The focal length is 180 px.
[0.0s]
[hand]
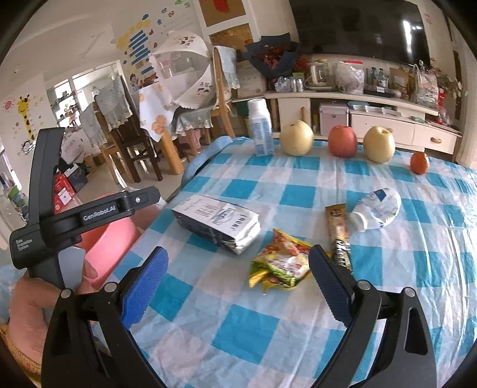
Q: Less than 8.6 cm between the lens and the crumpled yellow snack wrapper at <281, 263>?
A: nope
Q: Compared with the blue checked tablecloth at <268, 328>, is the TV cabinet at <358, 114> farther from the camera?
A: yep
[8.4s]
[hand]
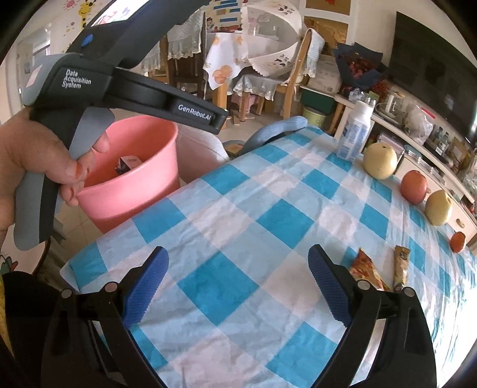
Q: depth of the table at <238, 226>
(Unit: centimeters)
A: As far as I can tell, the table at <238, 226> is 20.8 cm from the camera.
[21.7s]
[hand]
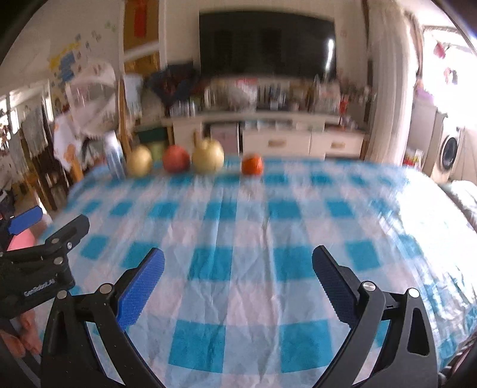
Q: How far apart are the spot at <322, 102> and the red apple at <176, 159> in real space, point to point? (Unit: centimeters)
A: In the real scene, the spot at <322, 102> and the red apple at <176, 159> are separated by 132.9 cm, point to point.
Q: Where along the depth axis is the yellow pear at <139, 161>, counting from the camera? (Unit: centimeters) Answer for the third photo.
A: Looking through the camera, the yellow pear at <139, 161> is about 42.3 cm away.
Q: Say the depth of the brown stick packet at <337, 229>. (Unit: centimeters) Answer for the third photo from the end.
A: The camera is separated from the brown stick packet at <337, 229> by 21.3 cm.
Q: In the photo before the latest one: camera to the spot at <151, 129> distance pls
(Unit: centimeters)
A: From the lens, the spot at <151, 129> is about 30.3 cm away.
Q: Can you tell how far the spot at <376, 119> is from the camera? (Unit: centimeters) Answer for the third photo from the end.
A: The distance from the camera to the spot at <376, 119> comes out to 96.3 cm.
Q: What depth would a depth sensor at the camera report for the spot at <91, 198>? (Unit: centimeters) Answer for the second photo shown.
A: Seen from the camera, the spot at <91, 198> lies at a depth of 16.6 cm.
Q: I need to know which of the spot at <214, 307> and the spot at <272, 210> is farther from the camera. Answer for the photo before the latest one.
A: Of the two, the spot at <214, 307> and the spot at <272, 210>, the farther is the spot at <272, 210>.
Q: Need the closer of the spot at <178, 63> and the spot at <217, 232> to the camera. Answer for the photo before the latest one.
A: Between the spot at <178, 63> and the spot at <217, 232>, the one more in the foreground is the spot at <217, 232>.
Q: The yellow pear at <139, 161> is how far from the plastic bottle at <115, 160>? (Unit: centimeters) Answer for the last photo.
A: The Euclidean distance from the plastic bottle at <115, 160> to the yellow pear at <139, 161> measures 8.7 cm.
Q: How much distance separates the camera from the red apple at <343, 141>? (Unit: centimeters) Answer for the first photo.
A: Measured from the camera, the red apple at <343, 141> is 33.3 cm away.
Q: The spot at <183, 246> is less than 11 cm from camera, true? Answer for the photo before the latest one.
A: nope
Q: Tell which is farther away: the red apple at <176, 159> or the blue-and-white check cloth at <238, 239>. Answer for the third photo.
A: Of the red apple at <176, 159> and the blue-and-white check cloth at <238, 239>, the one with the larger depth is the red apple.
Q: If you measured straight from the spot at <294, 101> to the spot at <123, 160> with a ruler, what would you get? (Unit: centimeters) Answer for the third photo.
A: The estimated distance from the spot at <123, 160> to the spot at <294, 101> is 142.8 cm.
